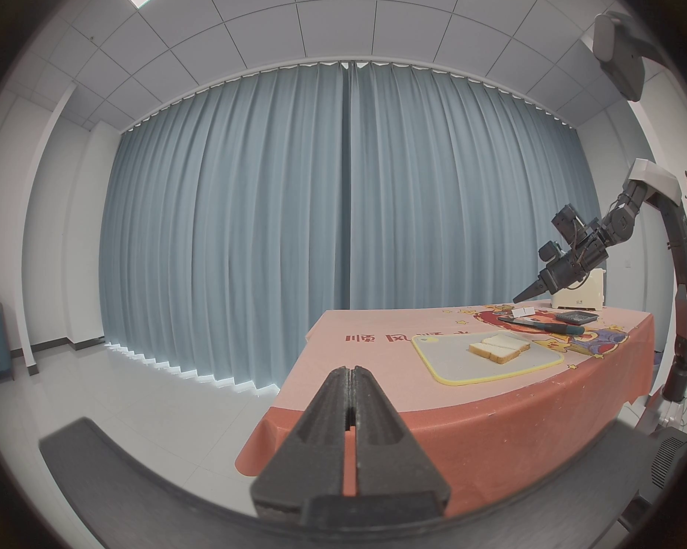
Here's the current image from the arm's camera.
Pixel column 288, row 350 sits 122.3 centimeters from the camera.
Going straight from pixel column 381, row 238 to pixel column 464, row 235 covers 57.7 centimeters.
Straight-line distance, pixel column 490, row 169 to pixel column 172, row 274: 260.3 centimeters.
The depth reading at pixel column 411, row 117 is 112.3 centimeters.
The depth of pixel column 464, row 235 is 113.9 centimeters.
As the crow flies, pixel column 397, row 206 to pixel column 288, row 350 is 118.5 centimeters.
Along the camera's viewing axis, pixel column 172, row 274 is 122.0 centimeters out.
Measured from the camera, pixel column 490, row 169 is 110.8 centimeters away.
